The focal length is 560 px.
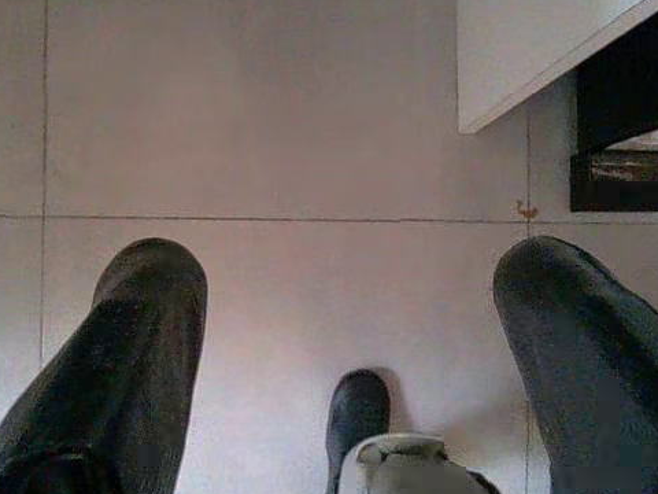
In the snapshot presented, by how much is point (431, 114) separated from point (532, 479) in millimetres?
443

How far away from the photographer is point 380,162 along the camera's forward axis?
64.6 cm

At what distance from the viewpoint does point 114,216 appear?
62.4 cm

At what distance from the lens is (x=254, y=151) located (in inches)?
24.99

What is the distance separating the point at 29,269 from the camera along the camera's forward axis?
0.617 m

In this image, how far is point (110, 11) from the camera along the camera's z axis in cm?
62.7

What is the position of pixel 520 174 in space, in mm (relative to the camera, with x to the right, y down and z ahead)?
(225, -85, 659)

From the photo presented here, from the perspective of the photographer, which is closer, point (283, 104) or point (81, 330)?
point (81, 330)

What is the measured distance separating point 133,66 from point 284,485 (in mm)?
509

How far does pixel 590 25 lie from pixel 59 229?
0.554 m

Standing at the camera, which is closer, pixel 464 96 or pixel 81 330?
pixel 81 330

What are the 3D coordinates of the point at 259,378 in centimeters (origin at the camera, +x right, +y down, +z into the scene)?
(-7.9, 14.9, 63.4)

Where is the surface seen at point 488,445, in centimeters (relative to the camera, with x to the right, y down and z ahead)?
(18.5, 23.0, 64.9)

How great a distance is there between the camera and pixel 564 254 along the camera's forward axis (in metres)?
0.094

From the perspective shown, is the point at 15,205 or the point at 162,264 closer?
the point at 162,264

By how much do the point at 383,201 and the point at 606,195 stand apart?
0.256 meters

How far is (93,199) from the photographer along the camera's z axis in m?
0.623

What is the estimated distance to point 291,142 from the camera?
0.638 meters

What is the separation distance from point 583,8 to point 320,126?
1.068 feet

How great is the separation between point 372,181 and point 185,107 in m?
0.230

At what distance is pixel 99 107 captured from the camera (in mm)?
624
